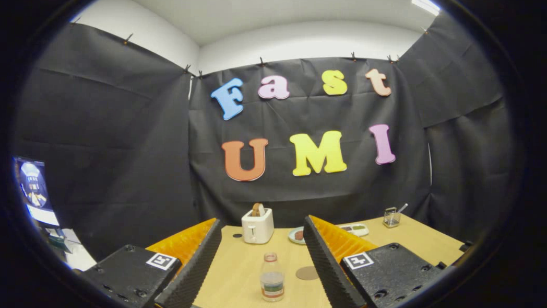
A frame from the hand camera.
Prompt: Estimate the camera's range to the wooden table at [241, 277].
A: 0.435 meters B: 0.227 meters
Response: A

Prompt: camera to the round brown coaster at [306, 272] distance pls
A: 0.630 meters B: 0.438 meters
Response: B

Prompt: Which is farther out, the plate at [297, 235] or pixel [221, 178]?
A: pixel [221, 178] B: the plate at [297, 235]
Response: A

